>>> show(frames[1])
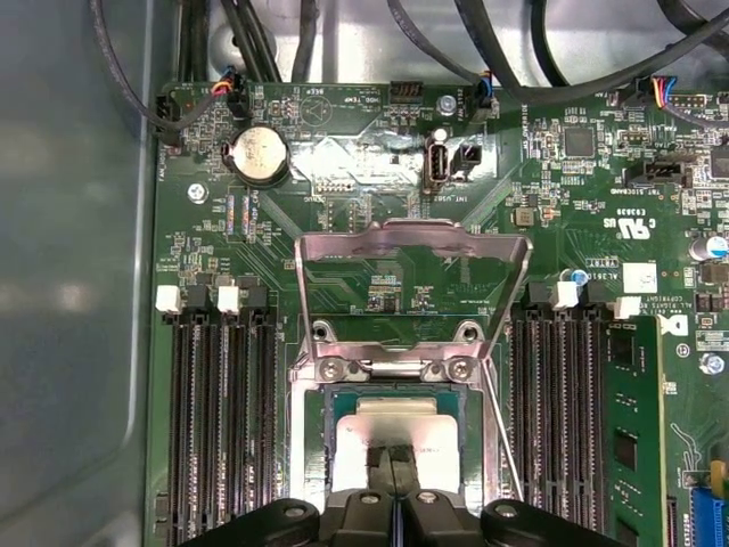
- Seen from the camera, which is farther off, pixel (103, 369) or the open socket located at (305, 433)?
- the open socket located at (305, 433)
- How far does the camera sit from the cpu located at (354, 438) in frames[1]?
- approx. 6.2 inches
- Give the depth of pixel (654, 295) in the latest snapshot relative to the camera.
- approx. 6.8 inches
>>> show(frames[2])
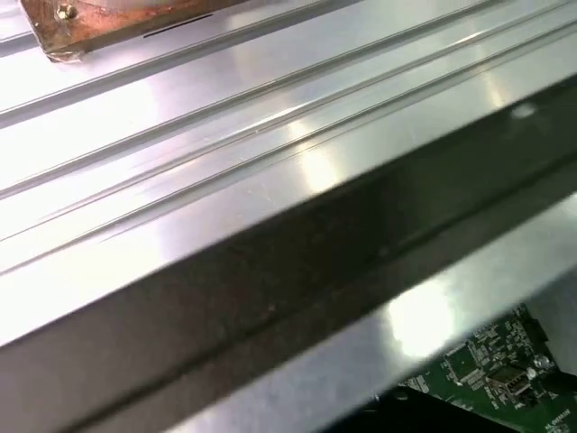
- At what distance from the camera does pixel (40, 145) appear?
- approx. 7.6 inches
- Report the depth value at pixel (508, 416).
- approx. 7.5 inches
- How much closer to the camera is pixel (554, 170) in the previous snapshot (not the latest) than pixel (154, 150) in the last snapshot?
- 1.2 inches
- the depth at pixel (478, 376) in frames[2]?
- approx. 7.5 inches
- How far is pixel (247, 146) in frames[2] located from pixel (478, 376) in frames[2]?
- approx. 7.2 inches
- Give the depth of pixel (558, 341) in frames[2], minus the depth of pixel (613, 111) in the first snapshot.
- 1.5 inches
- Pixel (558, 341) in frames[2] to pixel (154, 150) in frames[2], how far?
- approx. 10.5 inches
